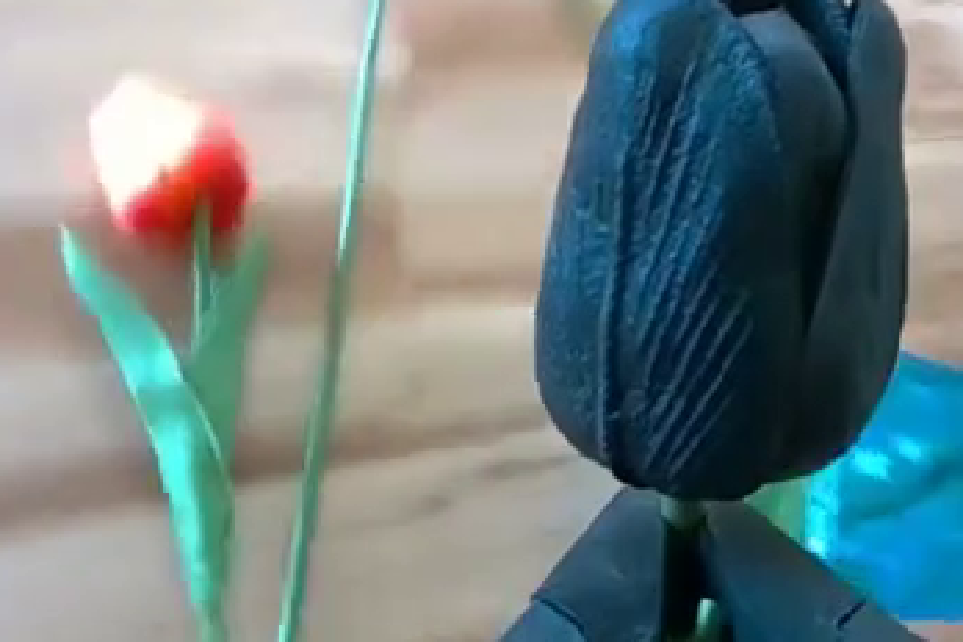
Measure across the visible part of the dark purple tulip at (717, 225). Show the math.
Physical span ≈ 3.6 cm
Endpoints: (554, 215), (905, 237)
Span in pixels = √((905 - 554)² + (237 - 215)²) = 352 px
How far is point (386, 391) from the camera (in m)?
0.28
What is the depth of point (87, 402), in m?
0.24
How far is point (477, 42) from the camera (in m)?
0.34
